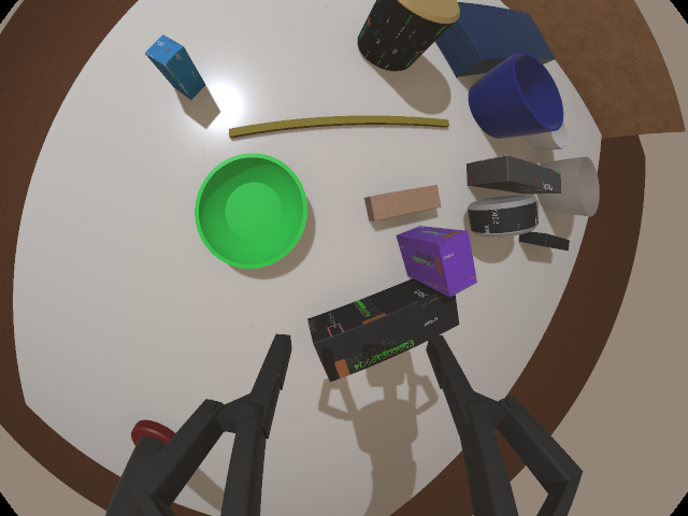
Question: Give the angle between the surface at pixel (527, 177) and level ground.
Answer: 1°

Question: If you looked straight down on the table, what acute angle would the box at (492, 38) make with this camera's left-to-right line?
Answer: 26°

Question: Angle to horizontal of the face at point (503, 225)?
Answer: 48°

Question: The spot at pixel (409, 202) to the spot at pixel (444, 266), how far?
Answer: 8.4 centimeters

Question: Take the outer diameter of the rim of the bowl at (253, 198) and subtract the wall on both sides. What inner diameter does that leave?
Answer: 9.6 centimeters

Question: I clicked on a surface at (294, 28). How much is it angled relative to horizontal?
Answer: 0°

